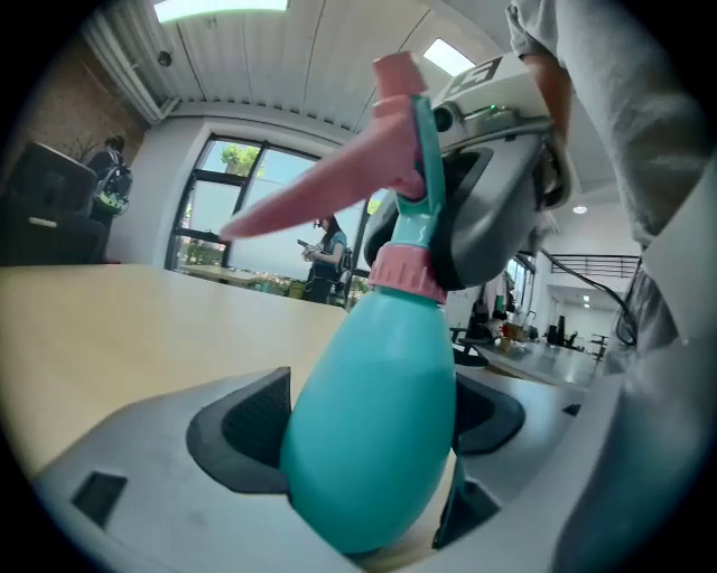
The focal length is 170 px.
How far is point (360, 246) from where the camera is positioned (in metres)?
2.37

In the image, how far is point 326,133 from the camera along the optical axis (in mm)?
1658

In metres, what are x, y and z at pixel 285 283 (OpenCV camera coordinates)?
(-0.985, -0.034, 2.075)

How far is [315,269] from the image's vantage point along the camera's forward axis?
161.7cm

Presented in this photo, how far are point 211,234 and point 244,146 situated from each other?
129.3cm

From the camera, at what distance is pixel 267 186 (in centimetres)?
186.6

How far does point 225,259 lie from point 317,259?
4.129ft

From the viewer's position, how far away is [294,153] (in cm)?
189.2

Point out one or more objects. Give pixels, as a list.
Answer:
- bottle (375, 414)

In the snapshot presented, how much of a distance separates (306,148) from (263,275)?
1.79 metres

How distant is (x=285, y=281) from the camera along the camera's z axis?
6.795ft

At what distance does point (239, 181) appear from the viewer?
1.67 meters

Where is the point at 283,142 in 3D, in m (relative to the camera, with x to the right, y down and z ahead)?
(-1.026, -1.913, 1.724)

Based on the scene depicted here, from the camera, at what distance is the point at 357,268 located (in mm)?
2392
